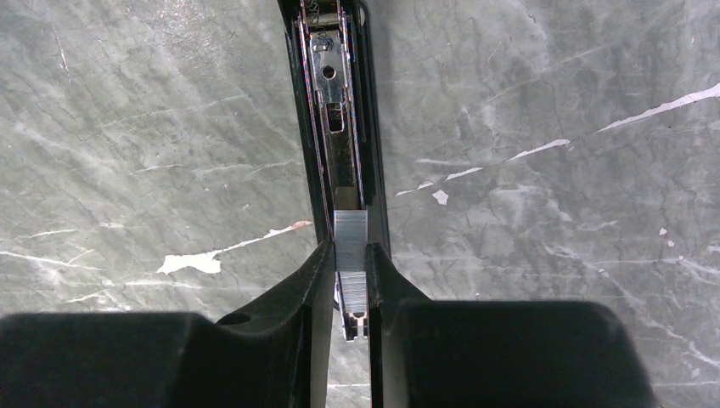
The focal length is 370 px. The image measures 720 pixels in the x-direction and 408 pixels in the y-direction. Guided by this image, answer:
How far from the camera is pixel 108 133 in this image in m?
0.159

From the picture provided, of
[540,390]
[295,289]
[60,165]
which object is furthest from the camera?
[60,165]

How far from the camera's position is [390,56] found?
14.8 cm

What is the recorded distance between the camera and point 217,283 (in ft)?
0.654

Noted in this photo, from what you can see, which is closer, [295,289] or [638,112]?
[295,289]

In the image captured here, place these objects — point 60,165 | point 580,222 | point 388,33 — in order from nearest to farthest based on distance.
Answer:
1. point 388,33
2. point 60,165
3. point 580,222

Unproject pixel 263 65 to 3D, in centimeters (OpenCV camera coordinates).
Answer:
(-4.2, -5.5, 14.8)

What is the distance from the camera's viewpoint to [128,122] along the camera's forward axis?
15.7 centimetres

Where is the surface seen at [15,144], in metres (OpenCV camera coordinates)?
(-0.154, -0.025, 0.160)

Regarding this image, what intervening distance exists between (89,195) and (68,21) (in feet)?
0.248

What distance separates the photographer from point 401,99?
15.6cm

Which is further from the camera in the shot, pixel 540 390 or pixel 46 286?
pixel 46 286

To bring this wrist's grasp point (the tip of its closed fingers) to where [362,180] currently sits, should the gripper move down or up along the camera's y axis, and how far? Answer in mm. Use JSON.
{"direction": "up", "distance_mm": 27}

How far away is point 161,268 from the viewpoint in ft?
0.635

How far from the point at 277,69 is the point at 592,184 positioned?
155 millimetres

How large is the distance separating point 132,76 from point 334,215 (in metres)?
0.100

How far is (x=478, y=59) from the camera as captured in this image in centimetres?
14.9

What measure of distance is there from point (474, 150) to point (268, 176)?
0.312ft

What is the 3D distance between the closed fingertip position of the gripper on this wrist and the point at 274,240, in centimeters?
5.6

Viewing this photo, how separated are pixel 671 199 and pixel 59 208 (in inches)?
11.85

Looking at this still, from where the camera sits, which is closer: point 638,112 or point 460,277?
point 638,112

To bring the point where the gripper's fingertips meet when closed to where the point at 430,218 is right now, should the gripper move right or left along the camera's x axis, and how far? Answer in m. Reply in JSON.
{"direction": "right", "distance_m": 0.038}

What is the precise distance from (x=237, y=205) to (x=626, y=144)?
18.5cm

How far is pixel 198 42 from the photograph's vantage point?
143mm

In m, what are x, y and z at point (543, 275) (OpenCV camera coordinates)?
(0.098, 0.041, 0.204)

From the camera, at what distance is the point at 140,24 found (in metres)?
0.140

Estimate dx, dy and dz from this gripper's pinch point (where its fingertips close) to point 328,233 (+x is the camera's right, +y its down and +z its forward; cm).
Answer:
(-1.1, -0.6, 0.7)
